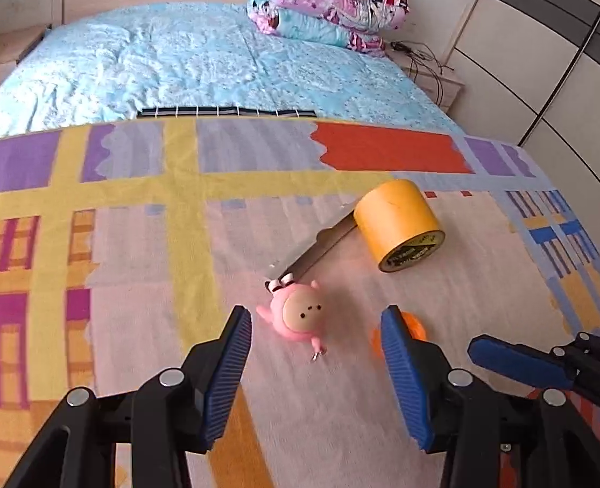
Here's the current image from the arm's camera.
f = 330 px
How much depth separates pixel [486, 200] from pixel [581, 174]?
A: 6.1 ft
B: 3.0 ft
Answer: B
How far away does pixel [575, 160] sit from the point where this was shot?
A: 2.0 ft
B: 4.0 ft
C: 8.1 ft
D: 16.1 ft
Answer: B
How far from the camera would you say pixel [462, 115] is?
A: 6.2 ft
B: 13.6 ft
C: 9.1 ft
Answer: A
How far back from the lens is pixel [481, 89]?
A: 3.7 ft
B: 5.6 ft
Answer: B
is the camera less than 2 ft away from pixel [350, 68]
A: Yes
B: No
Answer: B
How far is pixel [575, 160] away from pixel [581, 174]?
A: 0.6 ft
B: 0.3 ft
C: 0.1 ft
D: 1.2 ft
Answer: B
